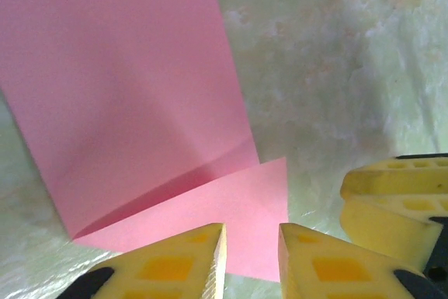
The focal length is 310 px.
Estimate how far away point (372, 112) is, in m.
0.275
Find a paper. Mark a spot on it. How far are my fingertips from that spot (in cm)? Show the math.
Where the fingertips would meet: pixel (251, 219), depth ≈ 9.5 cm
Paper: pixel (119, 81), depth ≈ 12.8 cm
Ahead = object depth − fingertip depth = 12.8 − 9.5 = 3.3 cm
Right of the fingertips ≈ -5.5 cm
Down from the fingertips ≈ -4.8 cm
Straight-line distance = √(ahead² + right² + down²) = √(3.3² + (-5.5)² + (-4.8)²) = 8.0 cm
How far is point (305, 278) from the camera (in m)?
0.061
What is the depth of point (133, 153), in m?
0.133
